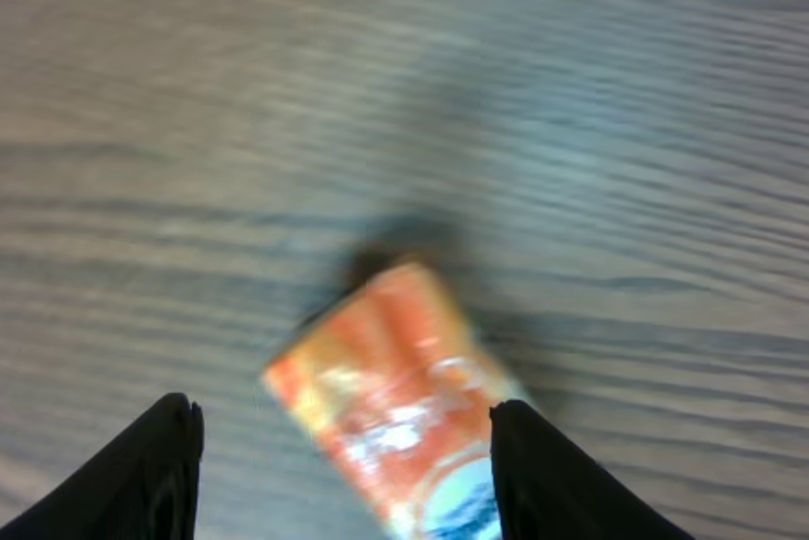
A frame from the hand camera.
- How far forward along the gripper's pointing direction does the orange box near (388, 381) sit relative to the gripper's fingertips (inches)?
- About 1.7 in along the axis.
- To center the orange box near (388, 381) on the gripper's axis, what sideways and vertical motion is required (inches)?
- Move 0.3 in right and 1.0 in down.
